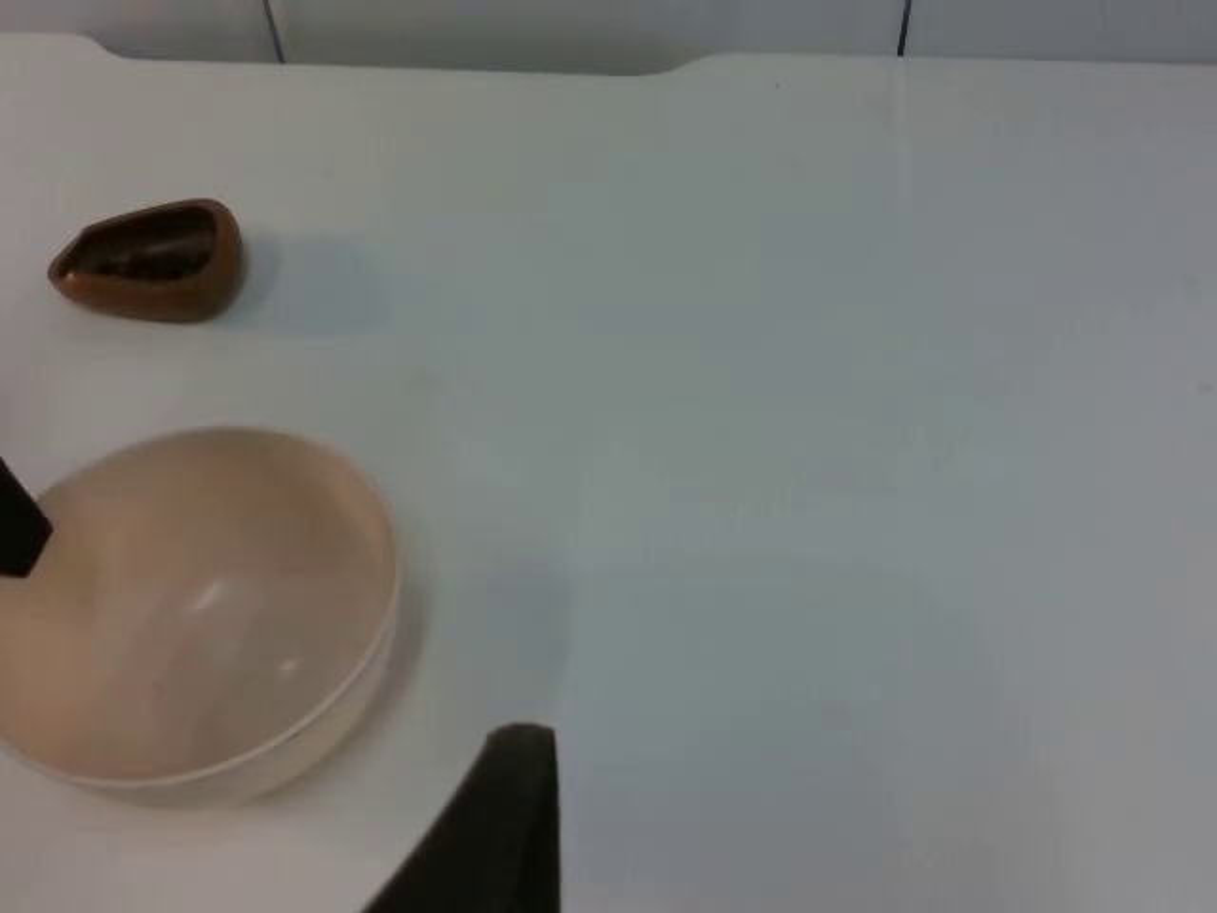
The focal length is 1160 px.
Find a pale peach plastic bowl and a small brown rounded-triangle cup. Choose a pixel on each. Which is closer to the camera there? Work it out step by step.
Pale peach plastic bowl: pixel (196, 632), depth: about 45.6 cm
Small brown rounded-triangle cup: pixel (162, 265), depth: about 59.5 cm
Compare the depths: 45.6 < 59.5
Closer to the camera: pale peach plastic bowl
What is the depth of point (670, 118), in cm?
68.6
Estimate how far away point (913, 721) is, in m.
0.42
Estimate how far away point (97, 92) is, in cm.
72.3
